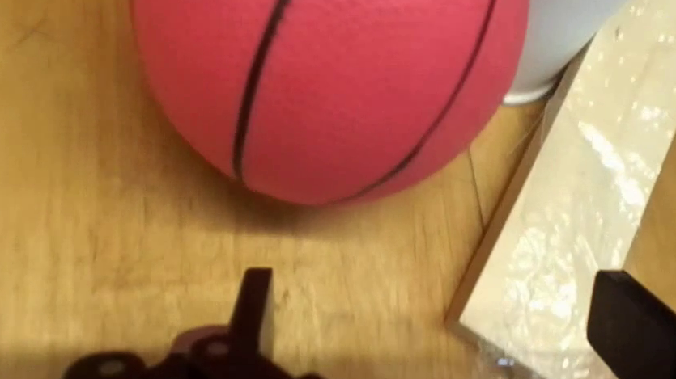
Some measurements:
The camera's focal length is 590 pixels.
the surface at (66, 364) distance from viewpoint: 18 cm
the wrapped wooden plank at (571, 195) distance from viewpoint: 25 cm
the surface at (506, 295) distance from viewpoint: 23 cm
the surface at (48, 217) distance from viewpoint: 20 cm
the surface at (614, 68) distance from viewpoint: 27 cm
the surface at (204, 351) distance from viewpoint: 11 cm
